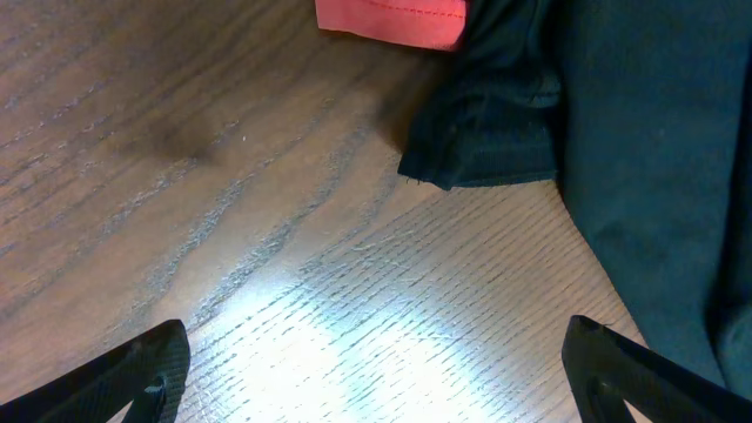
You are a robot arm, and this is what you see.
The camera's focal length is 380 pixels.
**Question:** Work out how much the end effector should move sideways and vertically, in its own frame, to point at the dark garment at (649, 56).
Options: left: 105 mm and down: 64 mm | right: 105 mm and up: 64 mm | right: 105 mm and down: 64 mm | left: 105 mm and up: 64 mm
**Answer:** right: 105 mm and up: 64 mm

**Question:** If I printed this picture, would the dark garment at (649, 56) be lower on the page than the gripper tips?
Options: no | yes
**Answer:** no

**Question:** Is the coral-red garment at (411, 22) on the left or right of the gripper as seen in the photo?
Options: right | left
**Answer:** right

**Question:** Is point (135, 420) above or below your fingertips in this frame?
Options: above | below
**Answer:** below

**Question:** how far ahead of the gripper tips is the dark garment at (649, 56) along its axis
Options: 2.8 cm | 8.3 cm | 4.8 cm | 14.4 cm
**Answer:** 8.3 cm

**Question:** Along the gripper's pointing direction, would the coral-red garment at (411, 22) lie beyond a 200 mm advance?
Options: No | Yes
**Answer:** No

